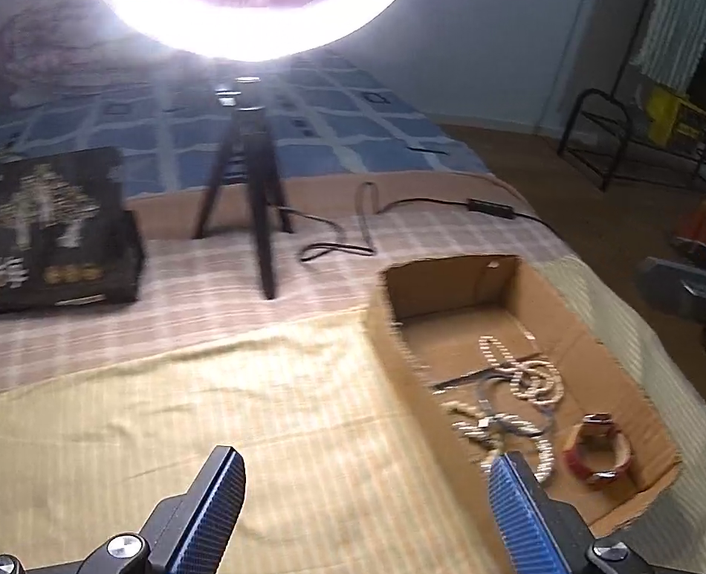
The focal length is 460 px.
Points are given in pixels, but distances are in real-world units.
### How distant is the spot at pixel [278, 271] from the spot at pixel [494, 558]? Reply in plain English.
Between the spot at pixel [494, 558] and the spot at pixel [278, 271], the distance is 330 mm.

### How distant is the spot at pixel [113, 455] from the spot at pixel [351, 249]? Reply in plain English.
Between the spot at pixel [351, 249] and the spot at pixel [113, 455], the distance is 326 mm.

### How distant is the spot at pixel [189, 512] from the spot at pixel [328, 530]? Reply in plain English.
Between the spot at pixel [328, 530] and the spot at pixel [189, 512], the distance is 216 mm.

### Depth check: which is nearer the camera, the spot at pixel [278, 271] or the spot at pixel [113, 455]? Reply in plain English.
Comparing how far the spot at pixel [278, 271] and the spot at pixel [113, 455] are from the camera, the nearer is the spot at pixel [113, 455].

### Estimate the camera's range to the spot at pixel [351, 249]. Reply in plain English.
The spot at pixel [351, 249] sits 508 mm from the camera.

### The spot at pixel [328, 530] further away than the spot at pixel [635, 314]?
No.

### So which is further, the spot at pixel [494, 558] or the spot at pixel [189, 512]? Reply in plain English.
Of the spot at pixel [494, 558] and the spot at pixel [189, 512], the one with the larger depth is the spot at pixel [494, 558].

